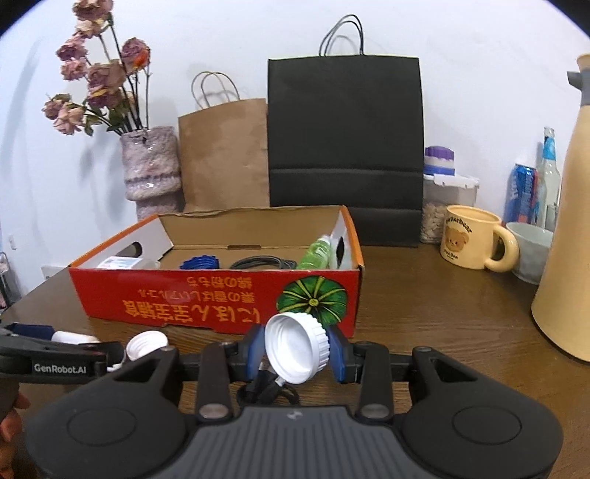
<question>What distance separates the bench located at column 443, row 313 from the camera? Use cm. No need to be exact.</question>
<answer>It's 26 centimeters away.</answer>
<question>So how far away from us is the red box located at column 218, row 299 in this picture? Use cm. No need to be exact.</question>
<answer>Maybe 23 centimeters.</answer>
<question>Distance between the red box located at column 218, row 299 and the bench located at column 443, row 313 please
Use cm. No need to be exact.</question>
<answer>Somewhere around 23 centimeters.</answer>
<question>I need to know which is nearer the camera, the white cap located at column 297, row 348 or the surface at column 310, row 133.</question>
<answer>The white cap located at column 297, row 348, it seems.</answer>
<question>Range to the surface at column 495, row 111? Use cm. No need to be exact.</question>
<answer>Roughly 39 centimeters.</answer>
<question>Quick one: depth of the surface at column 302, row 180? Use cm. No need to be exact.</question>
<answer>Somewhere near 43 centimeters.</answer>
